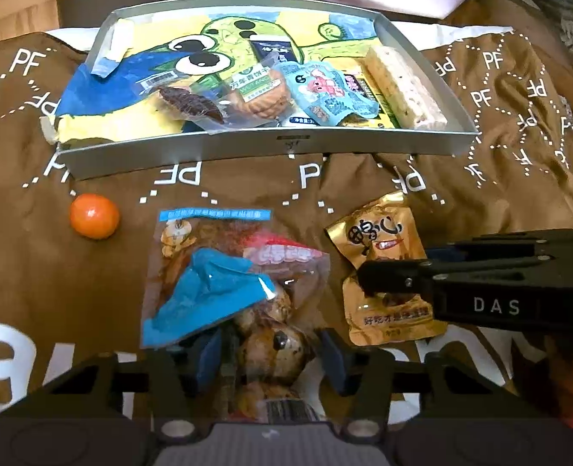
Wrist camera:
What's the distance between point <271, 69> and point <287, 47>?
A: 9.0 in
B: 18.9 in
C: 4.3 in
C
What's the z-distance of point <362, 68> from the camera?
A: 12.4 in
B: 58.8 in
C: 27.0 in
A
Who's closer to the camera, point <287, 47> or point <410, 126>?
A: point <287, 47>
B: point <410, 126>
B
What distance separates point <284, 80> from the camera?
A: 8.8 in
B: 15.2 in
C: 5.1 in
A
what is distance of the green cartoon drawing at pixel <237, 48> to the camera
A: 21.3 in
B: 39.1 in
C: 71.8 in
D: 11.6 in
D
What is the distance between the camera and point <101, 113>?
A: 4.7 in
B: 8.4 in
B
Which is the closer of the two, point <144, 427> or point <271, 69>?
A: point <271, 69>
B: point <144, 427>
B
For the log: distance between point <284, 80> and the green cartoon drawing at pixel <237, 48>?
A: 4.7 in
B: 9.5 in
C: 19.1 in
A
